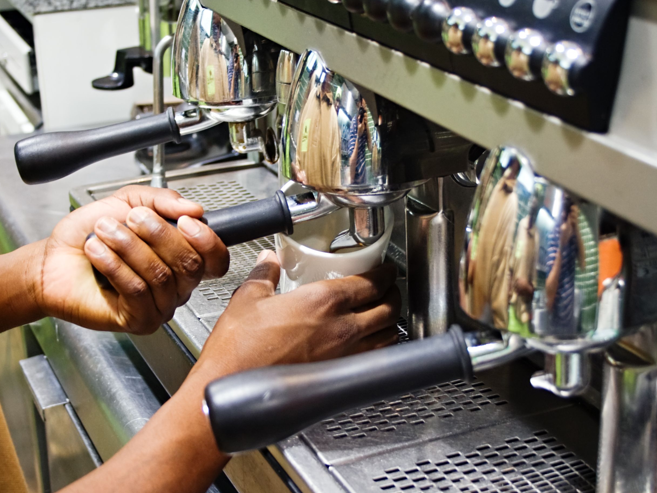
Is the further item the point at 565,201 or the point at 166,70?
the point at 166,70

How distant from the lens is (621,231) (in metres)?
0.41

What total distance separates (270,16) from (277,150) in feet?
0.55

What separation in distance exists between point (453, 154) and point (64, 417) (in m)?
0.61

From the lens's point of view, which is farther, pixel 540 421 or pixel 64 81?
pixel 64 81

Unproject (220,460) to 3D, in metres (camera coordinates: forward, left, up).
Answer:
(0.61, 0.07, -0.15)

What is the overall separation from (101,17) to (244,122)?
869 millimetres

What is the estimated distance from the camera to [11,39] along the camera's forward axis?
5.49 ft

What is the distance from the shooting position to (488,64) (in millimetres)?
415

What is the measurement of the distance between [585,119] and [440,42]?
4.2 inches

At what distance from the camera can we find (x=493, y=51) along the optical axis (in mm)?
405

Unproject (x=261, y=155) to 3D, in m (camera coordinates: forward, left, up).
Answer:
(1.14, 0.09, 0.12)

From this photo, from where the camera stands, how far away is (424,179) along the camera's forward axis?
59 cm

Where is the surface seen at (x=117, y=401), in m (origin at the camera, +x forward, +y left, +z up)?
(0.85, 0.20, -0.15)

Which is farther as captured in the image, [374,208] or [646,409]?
[374,208]

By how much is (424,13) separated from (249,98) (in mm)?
318

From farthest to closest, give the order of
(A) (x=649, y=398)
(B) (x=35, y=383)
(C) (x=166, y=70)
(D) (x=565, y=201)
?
(C) (x=166, y=70) > (B) (x=35, y=383) > (A) (x=649, y=398) > (D) (x=565, y=201)

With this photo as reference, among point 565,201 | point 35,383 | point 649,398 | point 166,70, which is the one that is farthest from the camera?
point 166,70

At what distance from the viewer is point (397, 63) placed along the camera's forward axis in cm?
51

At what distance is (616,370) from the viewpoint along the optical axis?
0.52 m

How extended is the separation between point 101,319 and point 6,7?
1416 millimetres

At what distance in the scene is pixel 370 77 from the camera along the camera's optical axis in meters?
0.54

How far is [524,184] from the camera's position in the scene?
1.36ft
